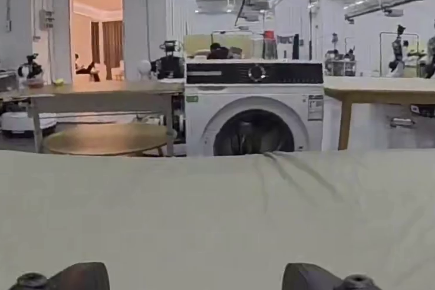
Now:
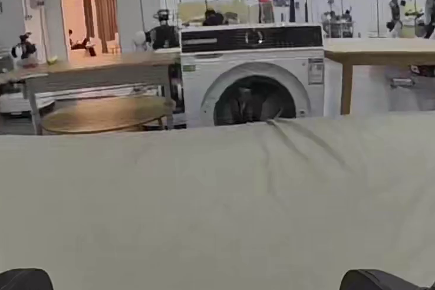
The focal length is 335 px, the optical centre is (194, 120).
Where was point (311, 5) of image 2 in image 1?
[315, 43]
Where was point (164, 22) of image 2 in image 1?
[169, 52]
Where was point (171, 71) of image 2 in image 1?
[174, 101]
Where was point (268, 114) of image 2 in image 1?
[267, 147]
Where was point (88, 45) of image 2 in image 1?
[93, 70]
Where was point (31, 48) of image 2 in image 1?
[37, 69]
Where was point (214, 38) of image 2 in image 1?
[218, 70]
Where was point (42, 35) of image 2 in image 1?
[48, 56]
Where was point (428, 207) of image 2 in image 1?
[416, 237]
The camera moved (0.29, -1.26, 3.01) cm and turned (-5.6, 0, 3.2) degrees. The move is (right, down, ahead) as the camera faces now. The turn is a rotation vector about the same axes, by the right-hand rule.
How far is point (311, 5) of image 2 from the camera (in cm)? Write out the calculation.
Match in image 1: (315, 43)
Lens distortion: too large to triangulate
Estimated depth ≈ 725.9 cm
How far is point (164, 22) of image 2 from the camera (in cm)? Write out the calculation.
Match in image 1: (169, 52)
Lens distortion: small
Without the rotation = (169, 52) rotated by (5.6, 0, -3.2) degrees = (164, 19)
Shift in y = 19 - 22 = -3 px, too small to triangulate
Estimated depth ≈ 270.5 cm
